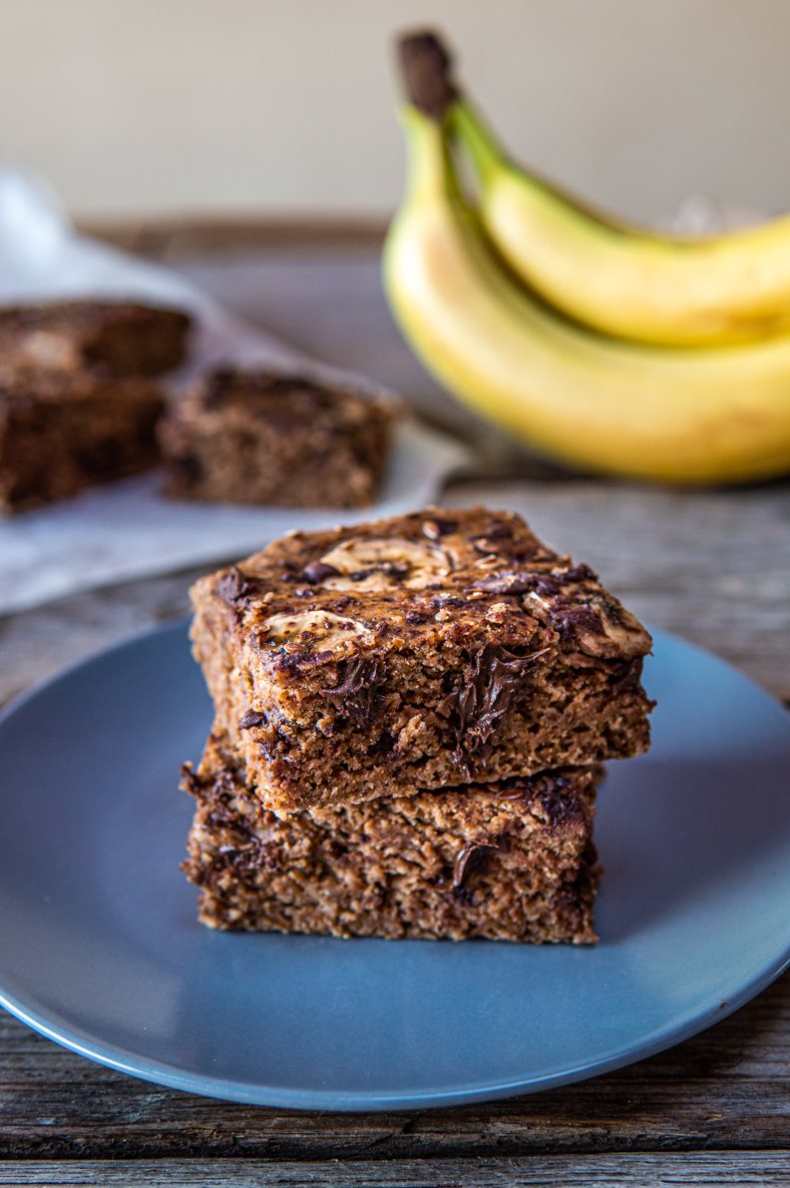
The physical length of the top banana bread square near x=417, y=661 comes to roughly 0.07 meters.
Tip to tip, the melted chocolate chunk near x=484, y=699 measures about 0.02 meters.
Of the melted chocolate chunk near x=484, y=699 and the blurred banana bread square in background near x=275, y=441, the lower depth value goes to the melted chocolate chunk.
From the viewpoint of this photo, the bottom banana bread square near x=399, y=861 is 0.31 meters away.
